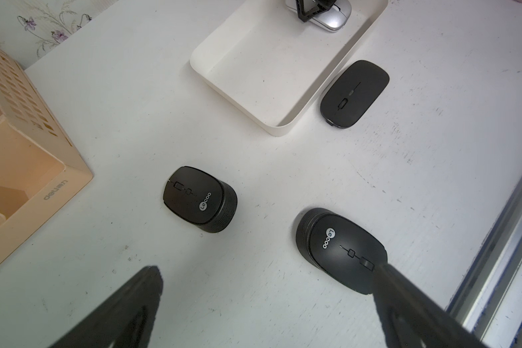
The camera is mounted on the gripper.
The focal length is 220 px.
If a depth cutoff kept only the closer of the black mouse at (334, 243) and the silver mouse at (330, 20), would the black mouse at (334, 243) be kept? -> yes
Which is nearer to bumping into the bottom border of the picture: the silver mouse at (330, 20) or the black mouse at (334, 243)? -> the black mouse
